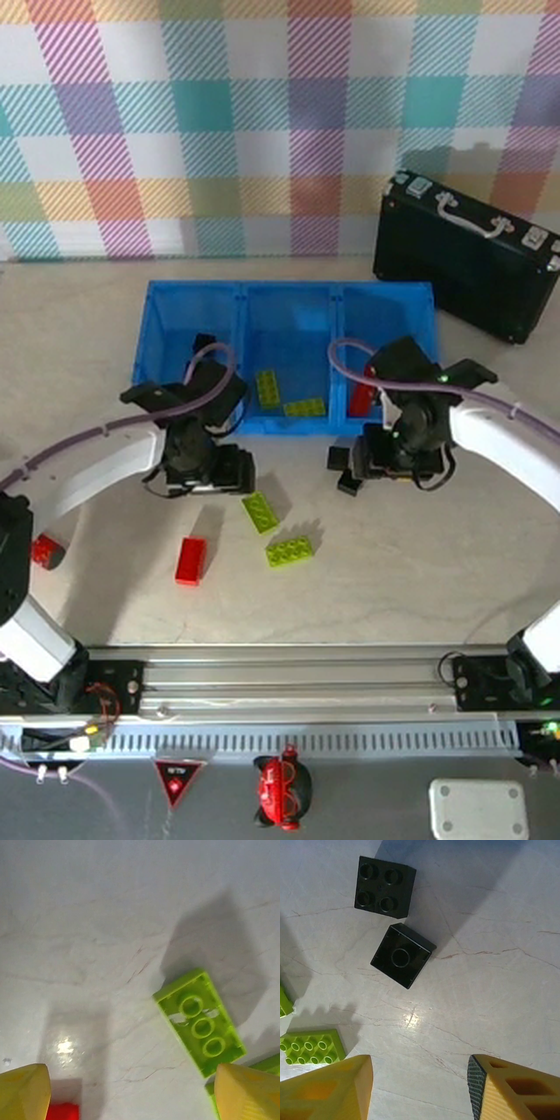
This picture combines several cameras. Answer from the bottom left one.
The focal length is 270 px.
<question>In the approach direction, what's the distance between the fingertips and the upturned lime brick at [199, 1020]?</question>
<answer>Close to 5.9 cm.</answer>
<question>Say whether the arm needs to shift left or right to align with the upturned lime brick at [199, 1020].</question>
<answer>Right, no doubt.</answer>
